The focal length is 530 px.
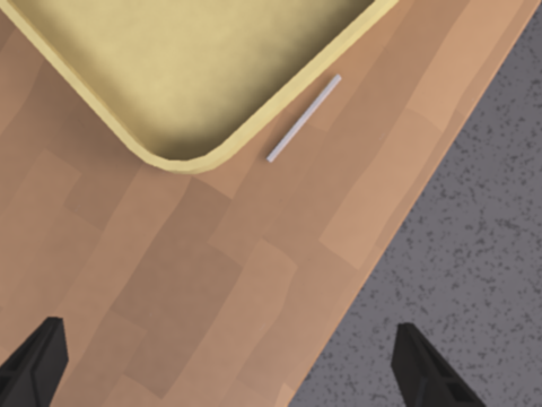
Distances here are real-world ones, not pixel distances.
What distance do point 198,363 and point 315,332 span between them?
8.8 cm

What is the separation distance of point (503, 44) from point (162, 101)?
0.249 m

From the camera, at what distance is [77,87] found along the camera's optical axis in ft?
1.162

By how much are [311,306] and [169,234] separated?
0.379 ft

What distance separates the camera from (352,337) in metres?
1.043

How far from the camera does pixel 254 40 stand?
0.383 metres

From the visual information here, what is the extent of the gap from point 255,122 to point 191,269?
117mm

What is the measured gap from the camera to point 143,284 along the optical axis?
0.383 m

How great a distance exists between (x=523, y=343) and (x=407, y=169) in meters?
0.819

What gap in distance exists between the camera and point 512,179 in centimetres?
104.9

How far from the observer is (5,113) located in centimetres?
38.5

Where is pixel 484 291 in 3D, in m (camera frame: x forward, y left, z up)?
(1.045, -0.414, -0.170)

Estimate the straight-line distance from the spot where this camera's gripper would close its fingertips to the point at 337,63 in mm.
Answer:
280

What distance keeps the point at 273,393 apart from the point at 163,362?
0.275ft

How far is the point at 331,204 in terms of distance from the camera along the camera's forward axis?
38.4 centimetres

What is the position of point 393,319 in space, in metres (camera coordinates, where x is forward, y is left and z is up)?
(1.044, -0.239, -0.227)

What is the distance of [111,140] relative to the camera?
38.5cm

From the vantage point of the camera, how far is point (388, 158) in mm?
384

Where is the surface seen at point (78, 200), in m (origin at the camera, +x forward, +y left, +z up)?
(0.384, 0.143, 0.002)
